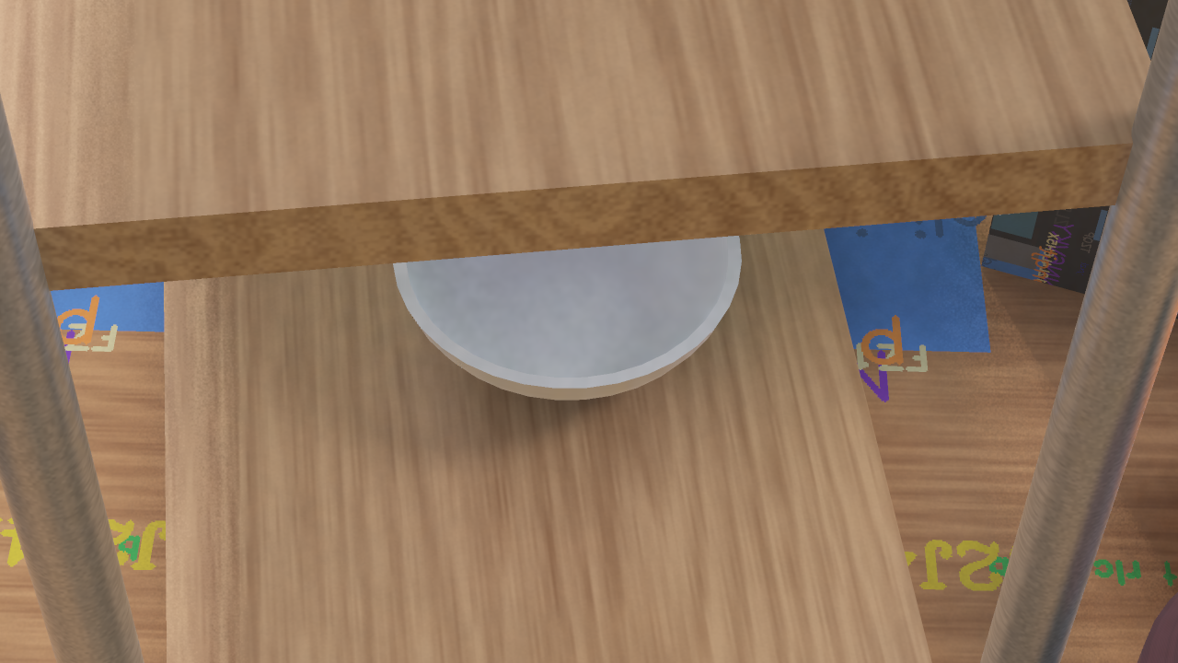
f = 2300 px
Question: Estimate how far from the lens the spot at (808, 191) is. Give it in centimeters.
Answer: 31.4

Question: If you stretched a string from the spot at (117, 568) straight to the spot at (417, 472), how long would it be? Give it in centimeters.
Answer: 16.3

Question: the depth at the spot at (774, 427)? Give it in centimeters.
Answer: 52.9

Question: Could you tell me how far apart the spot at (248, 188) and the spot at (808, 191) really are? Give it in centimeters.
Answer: 7.6

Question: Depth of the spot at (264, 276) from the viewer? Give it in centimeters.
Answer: 55.6

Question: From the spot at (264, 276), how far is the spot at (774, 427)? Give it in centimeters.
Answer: 12.9

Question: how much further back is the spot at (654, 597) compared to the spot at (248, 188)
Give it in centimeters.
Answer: 19.4

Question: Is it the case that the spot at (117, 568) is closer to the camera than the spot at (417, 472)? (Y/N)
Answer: Y

